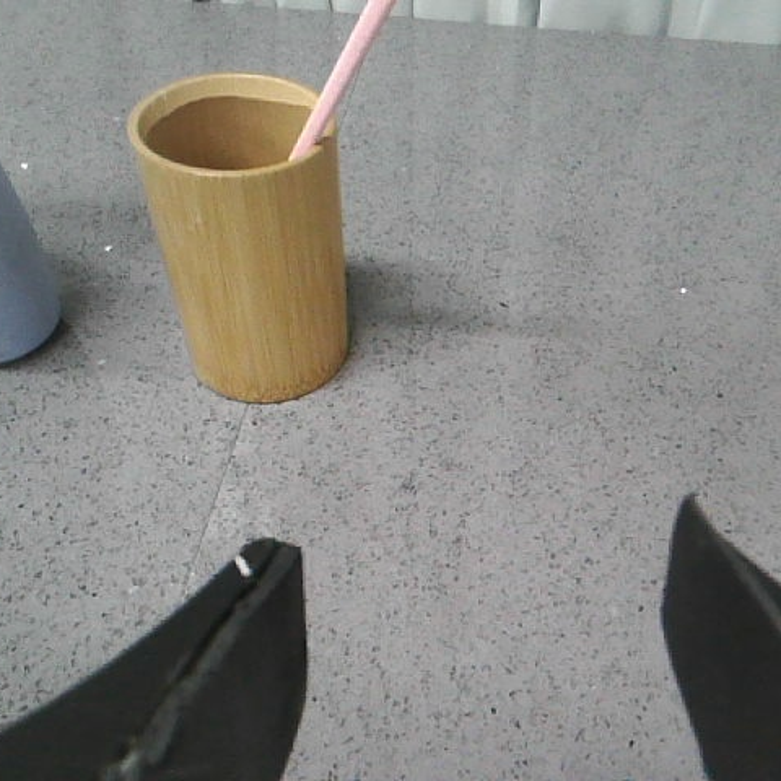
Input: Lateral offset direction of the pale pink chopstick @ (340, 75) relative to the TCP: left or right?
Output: Going by the photo, left.
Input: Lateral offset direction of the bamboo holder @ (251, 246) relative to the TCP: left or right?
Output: Going by the photo, left.
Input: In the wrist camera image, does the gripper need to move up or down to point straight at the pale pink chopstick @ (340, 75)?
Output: Up, as the camera sees it.
